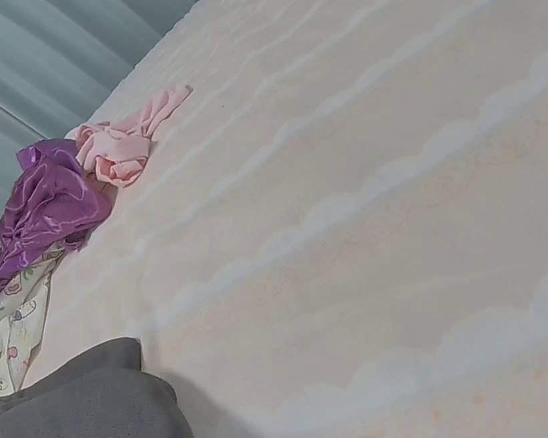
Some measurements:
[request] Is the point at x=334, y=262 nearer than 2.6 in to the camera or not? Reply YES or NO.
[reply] NO.
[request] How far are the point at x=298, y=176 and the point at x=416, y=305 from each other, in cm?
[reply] The distance is about 9.6 cm.
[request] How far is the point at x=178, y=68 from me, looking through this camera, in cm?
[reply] Maybe 55.0 cm.
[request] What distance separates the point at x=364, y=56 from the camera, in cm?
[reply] Depth: 21.4 cm.
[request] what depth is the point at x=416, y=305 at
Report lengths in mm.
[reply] The depth is 108 mm.
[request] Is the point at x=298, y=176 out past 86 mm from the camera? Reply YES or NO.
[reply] YES.
